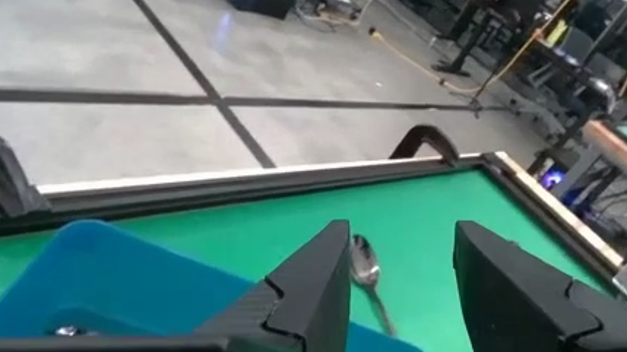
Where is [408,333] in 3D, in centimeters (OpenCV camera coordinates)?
(8.9, 14.6, 43.7)

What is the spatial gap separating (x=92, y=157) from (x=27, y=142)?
0.182m

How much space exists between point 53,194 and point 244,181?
169 millimetres

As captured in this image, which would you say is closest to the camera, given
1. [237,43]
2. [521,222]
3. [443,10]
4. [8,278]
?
[8,278]

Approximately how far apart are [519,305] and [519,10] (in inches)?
152.38

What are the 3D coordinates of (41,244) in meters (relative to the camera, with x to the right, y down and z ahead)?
(-0.186, 0.047, 0.347)

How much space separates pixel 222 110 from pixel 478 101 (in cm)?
279.0

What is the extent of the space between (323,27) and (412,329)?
3.546 metres

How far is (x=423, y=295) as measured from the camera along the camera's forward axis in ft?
1.602

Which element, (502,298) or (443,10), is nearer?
(502,298)

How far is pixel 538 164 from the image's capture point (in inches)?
102.37

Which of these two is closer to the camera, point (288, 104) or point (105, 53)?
point (105, 53)

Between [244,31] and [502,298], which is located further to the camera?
[244,31]

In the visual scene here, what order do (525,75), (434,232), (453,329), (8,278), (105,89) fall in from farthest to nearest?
(525,75) > (105,89) > (434,232) > (453,329) > (8,278)

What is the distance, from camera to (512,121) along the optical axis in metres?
4.213

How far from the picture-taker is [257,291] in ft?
0.239

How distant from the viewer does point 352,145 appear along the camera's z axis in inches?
97.22

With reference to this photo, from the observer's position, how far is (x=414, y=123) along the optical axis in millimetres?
3075

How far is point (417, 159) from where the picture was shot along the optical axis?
0.708 metres

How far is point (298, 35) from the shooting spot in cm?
334.7

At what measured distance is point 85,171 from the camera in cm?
153.0

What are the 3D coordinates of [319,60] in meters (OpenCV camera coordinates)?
(0.045, -0.779, 3.182)

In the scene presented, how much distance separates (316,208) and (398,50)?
13.082 ft
